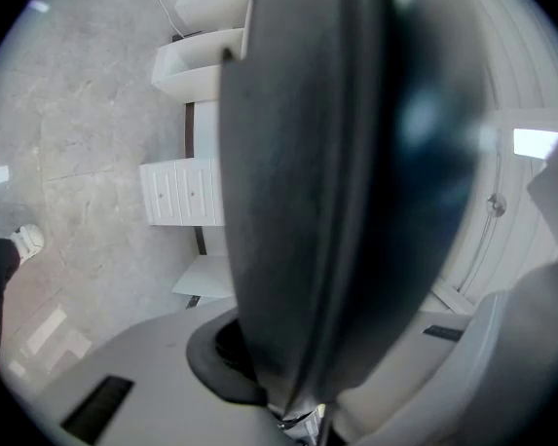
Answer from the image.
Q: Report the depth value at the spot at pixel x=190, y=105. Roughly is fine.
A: 1010 mm
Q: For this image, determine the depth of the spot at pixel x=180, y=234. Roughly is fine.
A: 1186 mm
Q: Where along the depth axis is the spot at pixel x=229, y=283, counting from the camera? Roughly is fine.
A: 1155 mm
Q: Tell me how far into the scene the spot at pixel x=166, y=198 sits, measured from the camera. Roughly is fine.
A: 743 mm
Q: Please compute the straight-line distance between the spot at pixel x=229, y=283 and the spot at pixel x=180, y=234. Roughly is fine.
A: 617 mm
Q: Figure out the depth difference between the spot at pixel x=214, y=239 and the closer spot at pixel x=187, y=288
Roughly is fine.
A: 425 mm
